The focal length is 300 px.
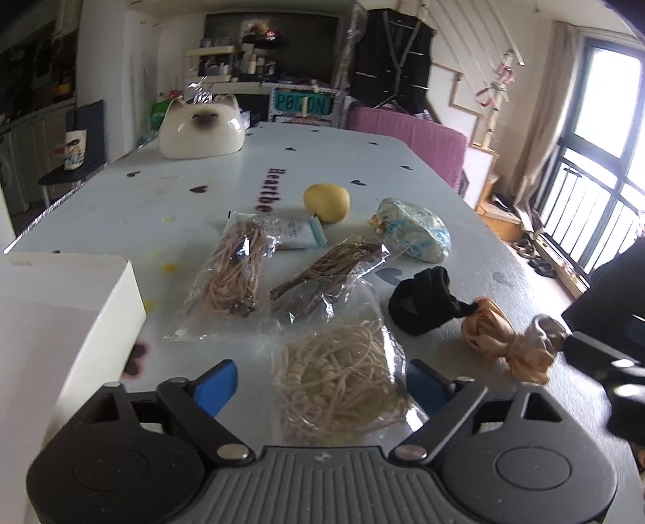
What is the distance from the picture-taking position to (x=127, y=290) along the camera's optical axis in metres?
0.160

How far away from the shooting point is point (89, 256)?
16.3cm

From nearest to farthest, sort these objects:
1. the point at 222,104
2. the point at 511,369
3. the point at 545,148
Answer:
the point at 511,369
the point at 222,104
the point at 545,148

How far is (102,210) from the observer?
31.2 centimetres

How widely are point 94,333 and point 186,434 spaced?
0.326ft

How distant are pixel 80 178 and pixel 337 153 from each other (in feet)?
5.460

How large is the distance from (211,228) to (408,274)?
0.686 ft

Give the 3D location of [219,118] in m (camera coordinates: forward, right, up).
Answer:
(0.459, -0.186, 0.321)

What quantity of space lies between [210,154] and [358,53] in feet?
4.608

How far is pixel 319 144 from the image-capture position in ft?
2.117

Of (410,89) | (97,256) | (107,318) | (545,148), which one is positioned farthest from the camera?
(545,148)

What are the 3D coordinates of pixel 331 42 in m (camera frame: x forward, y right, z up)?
(1.546, 0.070, 1.752)

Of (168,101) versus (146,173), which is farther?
(168,101)

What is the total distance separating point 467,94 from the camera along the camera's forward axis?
1455 millimetres

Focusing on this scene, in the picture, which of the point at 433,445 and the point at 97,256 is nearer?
the point at 433,445

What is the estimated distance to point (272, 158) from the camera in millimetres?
517

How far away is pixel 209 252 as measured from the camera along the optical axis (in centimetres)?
26.7

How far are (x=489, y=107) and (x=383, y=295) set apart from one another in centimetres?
209.3

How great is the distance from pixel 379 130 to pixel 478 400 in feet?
5.618

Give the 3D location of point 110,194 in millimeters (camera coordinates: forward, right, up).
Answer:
(351, -315, 149)

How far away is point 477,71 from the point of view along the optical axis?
4.381ft

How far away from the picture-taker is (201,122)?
1.463ft

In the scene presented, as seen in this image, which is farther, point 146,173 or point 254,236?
point 146,173
